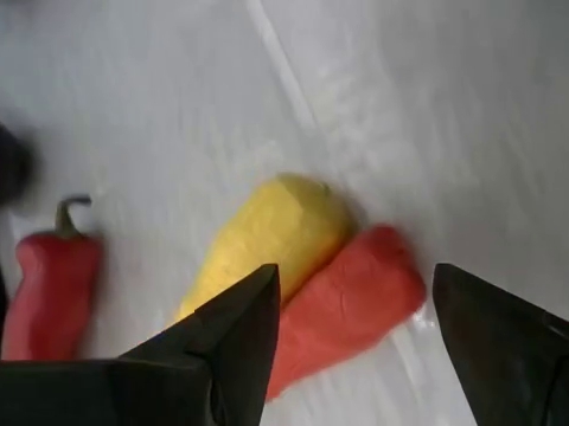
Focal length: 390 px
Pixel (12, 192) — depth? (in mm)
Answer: 237 mm
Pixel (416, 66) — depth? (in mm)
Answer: 149 mm
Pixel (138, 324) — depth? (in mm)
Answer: 209 mm
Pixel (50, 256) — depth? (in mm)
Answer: 195 mm
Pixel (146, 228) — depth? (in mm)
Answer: 206 mm
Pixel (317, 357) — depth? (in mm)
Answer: 137 mm
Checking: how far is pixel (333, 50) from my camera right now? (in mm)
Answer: 163 mm
